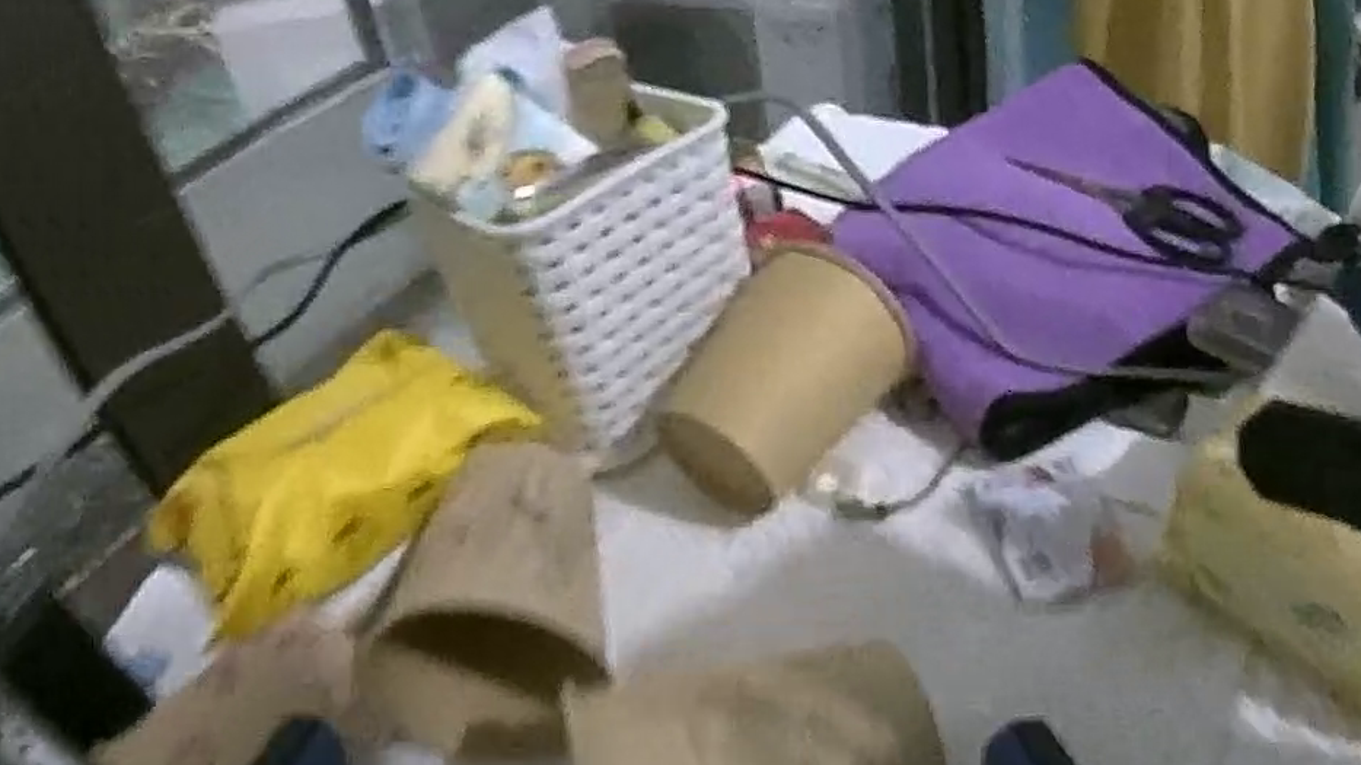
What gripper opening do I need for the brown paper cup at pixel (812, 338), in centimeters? 5.8 centimeters.
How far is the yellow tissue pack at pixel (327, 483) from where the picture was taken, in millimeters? 266 millimeters.
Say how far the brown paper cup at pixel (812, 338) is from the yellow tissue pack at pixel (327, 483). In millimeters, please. 163 millimeters.
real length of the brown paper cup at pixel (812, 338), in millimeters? 93 millimeters.
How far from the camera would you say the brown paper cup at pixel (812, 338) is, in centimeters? 28.8 centimeters.
